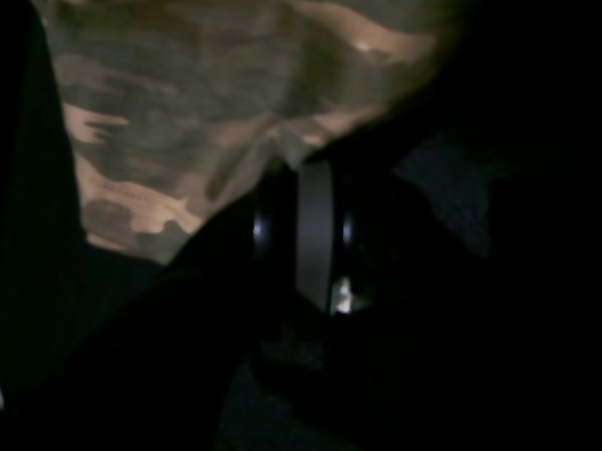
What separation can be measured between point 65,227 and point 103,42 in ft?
0.76

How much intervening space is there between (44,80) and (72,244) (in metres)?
0.15

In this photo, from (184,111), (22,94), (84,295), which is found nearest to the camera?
(184,111)

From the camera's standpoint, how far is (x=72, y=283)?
32.1cm

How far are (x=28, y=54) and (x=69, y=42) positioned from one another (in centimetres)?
33.0

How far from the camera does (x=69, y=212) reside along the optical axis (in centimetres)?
32.3

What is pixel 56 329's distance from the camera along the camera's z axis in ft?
1.15

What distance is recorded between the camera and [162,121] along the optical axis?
5.39 inches

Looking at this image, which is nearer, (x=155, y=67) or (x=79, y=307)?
(x=155, y=67)

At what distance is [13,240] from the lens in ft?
1.49

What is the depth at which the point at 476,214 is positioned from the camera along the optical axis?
116 mm

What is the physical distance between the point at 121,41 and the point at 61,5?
0.03 m

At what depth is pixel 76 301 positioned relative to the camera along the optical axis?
12.45 inches

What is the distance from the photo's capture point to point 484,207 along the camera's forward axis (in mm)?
114

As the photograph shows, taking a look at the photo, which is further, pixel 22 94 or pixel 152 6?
pixel 22 94

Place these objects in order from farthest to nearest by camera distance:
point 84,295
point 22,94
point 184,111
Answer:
1. point 22,94
2. point 84,295
3. point 184,111

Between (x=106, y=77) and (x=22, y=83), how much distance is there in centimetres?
36.1

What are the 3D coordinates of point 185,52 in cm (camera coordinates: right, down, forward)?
(-3.6, -5.4, 13.4)

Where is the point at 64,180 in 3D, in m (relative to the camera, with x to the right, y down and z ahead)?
(-0.183, -0.035, 0.332)

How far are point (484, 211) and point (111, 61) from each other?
12.4cm

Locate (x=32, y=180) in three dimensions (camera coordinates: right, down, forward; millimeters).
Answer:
(-248, -41, 398)

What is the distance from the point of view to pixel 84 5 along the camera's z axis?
14.4cm

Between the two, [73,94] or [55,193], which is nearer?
[73,94]
